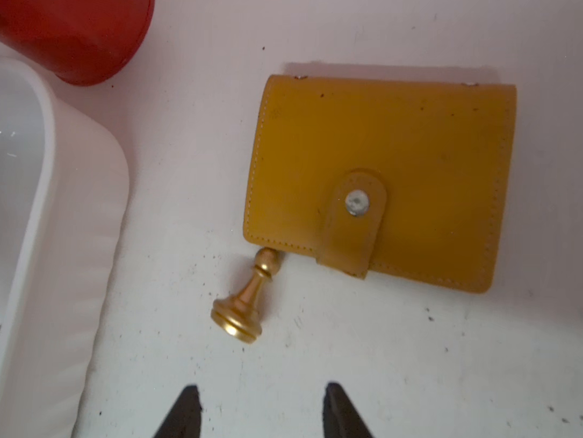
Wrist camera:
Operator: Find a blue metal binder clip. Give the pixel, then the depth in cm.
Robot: no blue metal binder clip in this image
